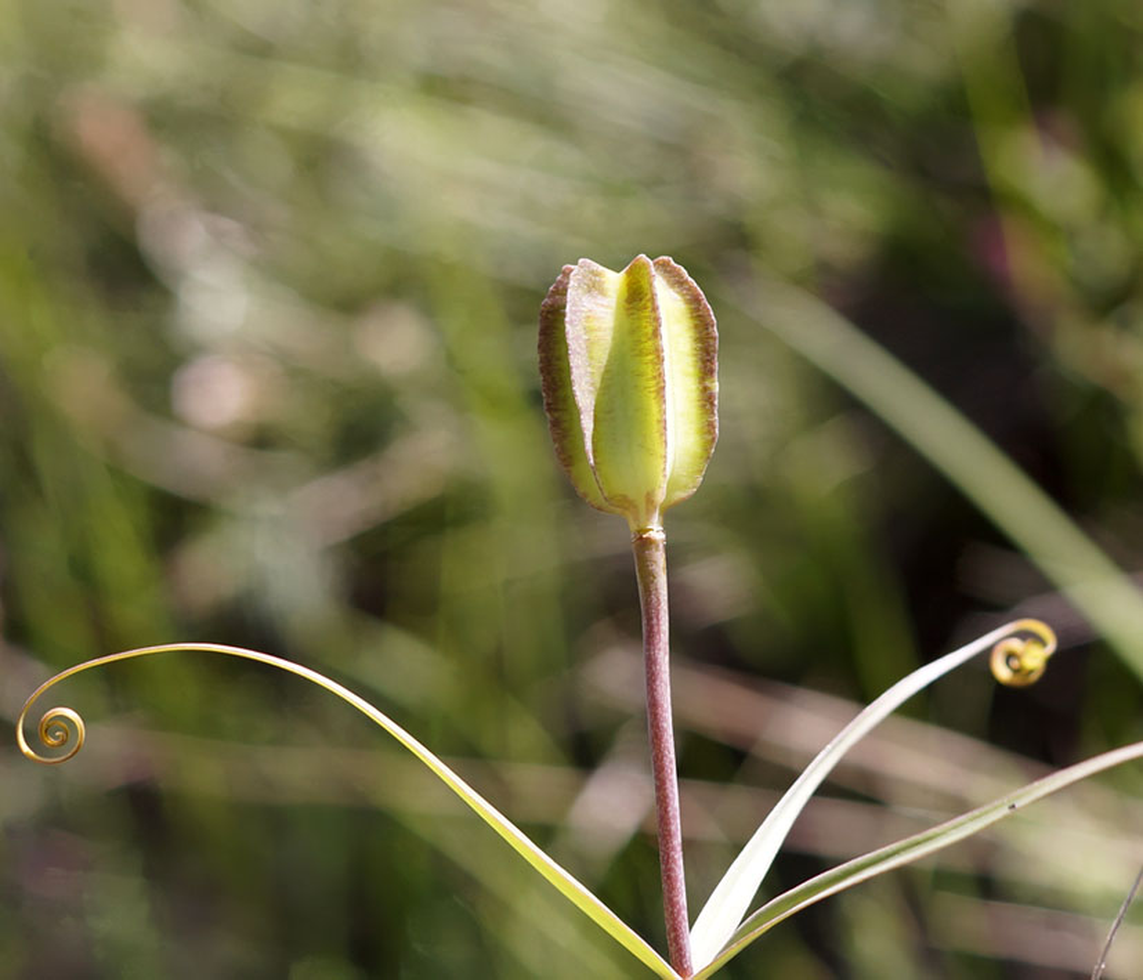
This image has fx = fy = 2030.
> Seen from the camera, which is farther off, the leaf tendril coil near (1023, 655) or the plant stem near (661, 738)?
The leaf tendril coil is the farther one.
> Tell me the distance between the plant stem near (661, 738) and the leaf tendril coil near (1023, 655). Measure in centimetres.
Roughly 5 cm.
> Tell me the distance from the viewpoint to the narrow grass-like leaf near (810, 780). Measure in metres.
The depth is 0.17 m.
